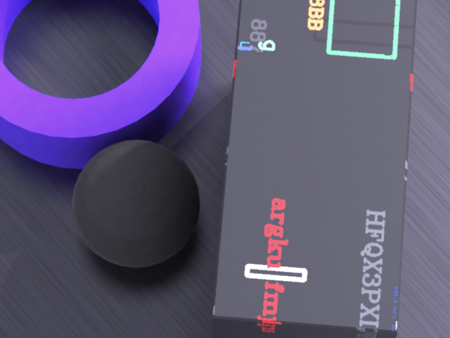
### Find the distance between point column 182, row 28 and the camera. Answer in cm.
About 78.8 cm

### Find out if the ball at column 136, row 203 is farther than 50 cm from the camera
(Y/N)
Y

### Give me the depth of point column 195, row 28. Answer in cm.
About 78.8 cm

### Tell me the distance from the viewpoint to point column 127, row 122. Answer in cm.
About 77.5 cm

